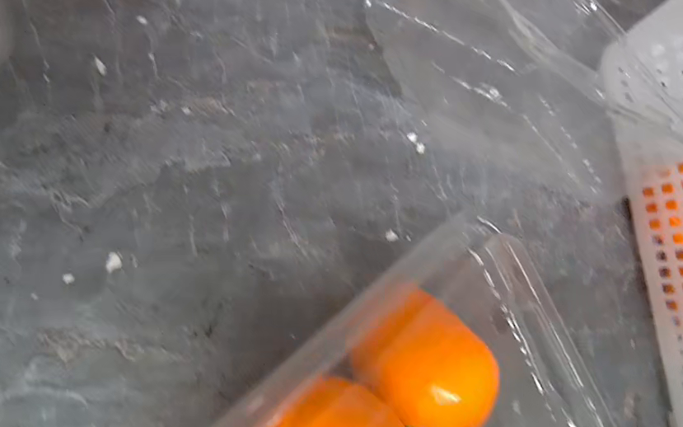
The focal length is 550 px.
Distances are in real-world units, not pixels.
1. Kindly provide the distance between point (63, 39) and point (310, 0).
121 millimeters.
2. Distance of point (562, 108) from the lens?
394 millimeters.
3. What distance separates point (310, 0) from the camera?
270 millimeters.
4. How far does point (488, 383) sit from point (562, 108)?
232 millimeters.
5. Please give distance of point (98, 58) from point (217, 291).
95 millimeters.
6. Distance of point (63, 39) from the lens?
193 millimeters.
